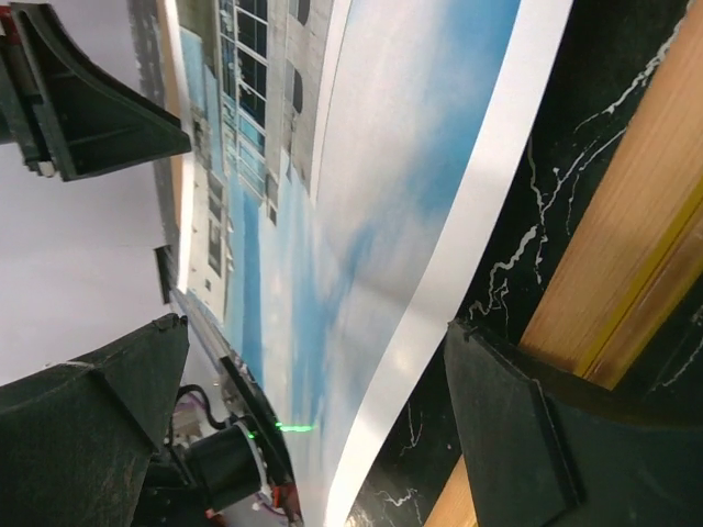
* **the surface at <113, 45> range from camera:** 46.0 centimeters
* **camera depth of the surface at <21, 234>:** 50.1 centimeters
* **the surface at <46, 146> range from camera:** 28.7 centimeters
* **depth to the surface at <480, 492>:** 11.4 centimeters
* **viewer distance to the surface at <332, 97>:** 18.4 centimeters
